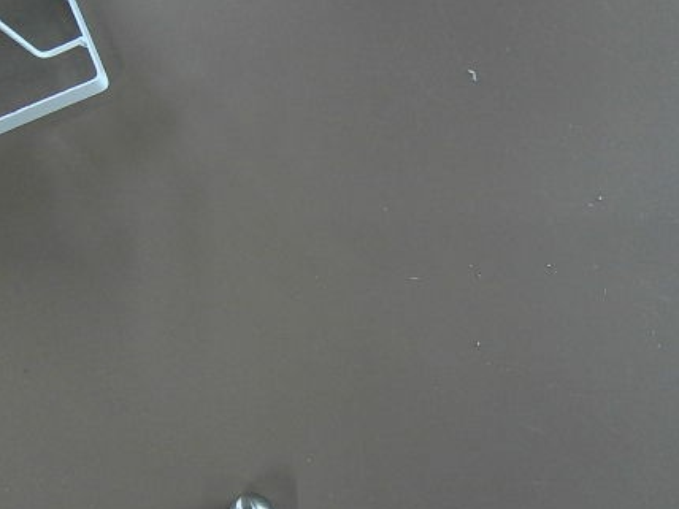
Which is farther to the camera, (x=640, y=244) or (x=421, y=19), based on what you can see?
(x=421, y=19)

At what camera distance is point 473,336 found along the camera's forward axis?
1.311 feet

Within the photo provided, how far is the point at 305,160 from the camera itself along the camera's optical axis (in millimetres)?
421

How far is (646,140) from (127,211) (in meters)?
0.297

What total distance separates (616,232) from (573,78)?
9.4 centimetres

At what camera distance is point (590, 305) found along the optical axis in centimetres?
40.0

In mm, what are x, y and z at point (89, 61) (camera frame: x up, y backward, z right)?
(112, -434, -145)

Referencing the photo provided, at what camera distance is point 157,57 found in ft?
1.427

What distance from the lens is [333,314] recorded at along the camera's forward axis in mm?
405

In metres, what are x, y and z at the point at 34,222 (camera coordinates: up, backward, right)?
(0.018, -0.421, -0.170)

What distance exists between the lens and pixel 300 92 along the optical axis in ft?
1.403

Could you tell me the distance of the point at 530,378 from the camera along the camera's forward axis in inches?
15.53

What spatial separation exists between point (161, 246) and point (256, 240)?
0.173 feet

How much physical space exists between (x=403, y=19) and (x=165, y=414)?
261 mm

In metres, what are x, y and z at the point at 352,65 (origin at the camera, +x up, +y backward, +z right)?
(0.110, -0.429, 0.008)

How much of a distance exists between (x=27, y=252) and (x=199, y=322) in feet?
0.340

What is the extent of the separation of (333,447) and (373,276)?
0.308ft

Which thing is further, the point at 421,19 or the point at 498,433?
the point at 421,19

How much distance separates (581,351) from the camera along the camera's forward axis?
396mm

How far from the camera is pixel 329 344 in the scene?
15.83 inches

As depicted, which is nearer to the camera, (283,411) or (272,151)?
(283,411)
